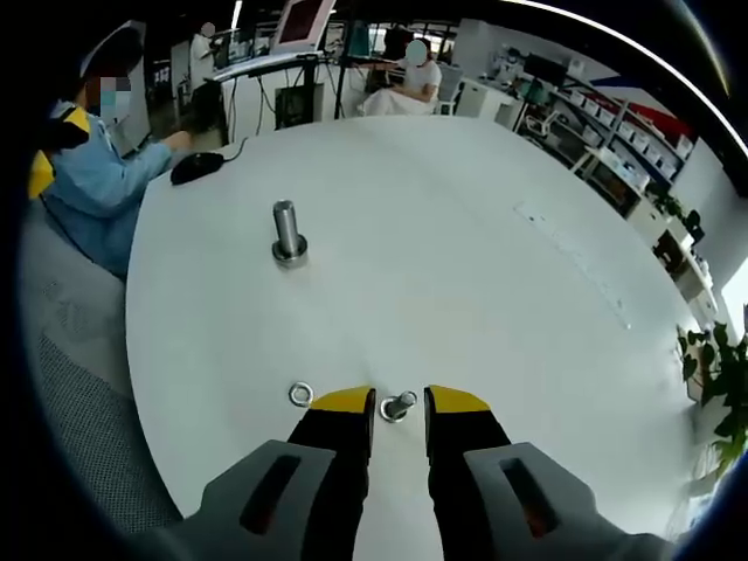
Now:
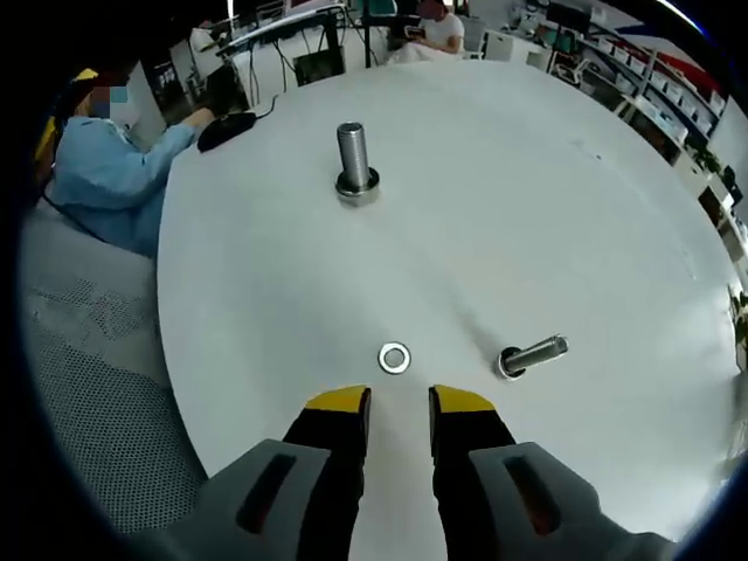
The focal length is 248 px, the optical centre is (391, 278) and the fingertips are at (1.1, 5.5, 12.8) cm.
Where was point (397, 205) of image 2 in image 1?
[325, 269]
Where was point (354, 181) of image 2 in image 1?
[286, 248]
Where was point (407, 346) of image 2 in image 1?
[312, 386]
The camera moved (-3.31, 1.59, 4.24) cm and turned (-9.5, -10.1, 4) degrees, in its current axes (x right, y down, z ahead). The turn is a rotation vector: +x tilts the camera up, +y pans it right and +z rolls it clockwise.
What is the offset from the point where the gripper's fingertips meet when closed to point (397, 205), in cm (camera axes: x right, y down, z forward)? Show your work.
In image 1: (325, 269)
Lens distortion: too large to triangulate
Depth by eye ≈ 19.6 cm
Right of the camera ≈ 0.5 cm
Down from the camera ≈ -6.0 cm
From the fingertips = (right, down, depth) - fingertips = (0.5, -6.0, 19.6) - (1.1, 5.5, 12.8) = (-0.6, -11.5, 6.8) cm
Between the fingers? no
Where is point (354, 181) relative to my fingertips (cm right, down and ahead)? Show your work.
In image 1: (286, 248)
Lens distortion: too large to triangulate
Depth by eye ≈ 18.0 cm
Right of the camera ≈ -2.9 cm
Down from the camera ≈ -7.5 cm
From the fingertips = (right, down, depth) - fingertips = (-2.9, -7.5, 18.0) - (1.1, 5.5, 12.8) = (-4.0, -13.0, 5.2) cm
Between the fingers? no
